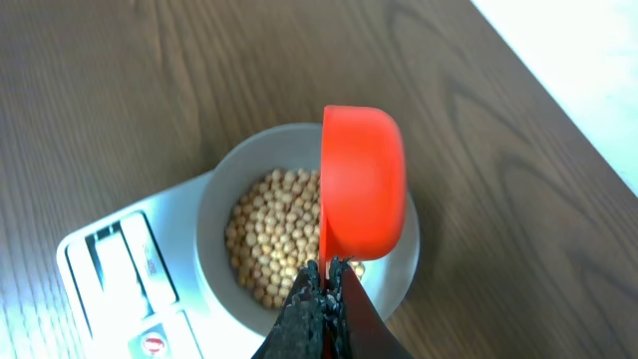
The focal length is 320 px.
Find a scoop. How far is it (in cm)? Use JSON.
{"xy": [364, 190], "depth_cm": 10.0}
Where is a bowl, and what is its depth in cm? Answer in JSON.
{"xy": [284, 148], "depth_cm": 19.9}
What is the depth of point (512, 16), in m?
0.348
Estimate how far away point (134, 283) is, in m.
0.208
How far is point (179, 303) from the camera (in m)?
0.206
